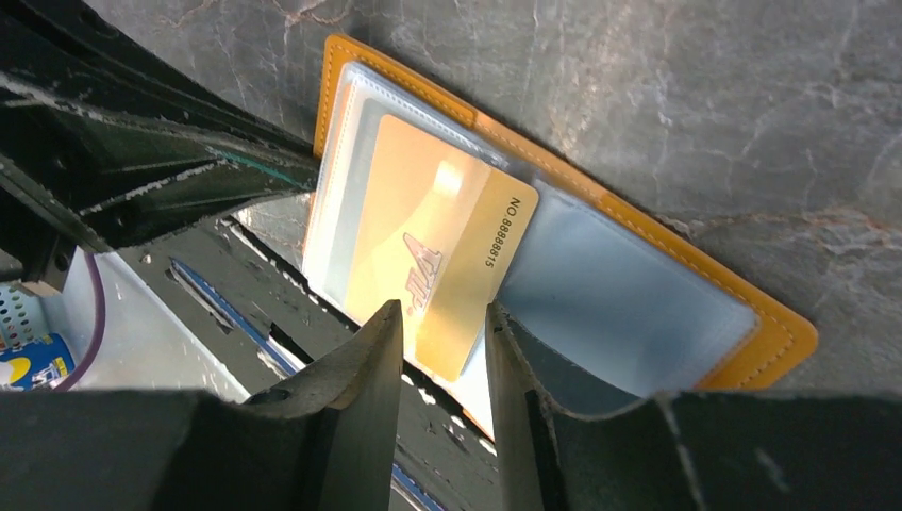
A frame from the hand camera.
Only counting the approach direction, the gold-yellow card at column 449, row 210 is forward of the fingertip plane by 2.0 cm.
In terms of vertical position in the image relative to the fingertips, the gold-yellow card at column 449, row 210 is further up.
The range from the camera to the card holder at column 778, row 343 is 10.5 cm.
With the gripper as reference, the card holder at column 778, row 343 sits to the right.
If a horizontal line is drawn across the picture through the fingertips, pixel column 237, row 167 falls above it.
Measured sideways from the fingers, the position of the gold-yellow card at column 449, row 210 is 0.2 cm right.
